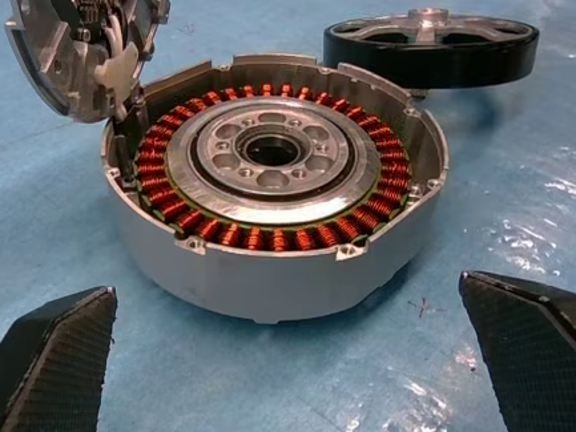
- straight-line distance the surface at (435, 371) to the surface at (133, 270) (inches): 3
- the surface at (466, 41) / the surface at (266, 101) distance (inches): 4
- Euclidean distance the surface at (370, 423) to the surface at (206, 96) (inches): 4
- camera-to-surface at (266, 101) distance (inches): 7
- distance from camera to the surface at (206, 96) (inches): 7
